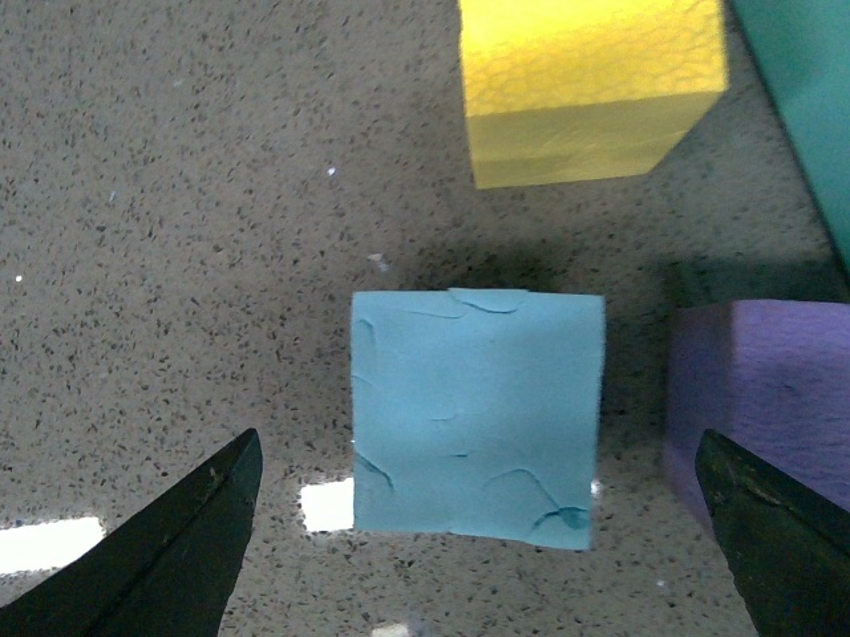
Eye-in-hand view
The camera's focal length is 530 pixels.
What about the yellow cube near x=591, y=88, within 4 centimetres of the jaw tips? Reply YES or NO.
NO

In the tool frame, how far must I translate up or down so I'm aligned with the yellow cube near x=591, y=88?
up: 5.7 centimetres

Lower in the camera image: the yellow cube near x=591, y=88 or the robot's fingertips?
the robot's fingertips

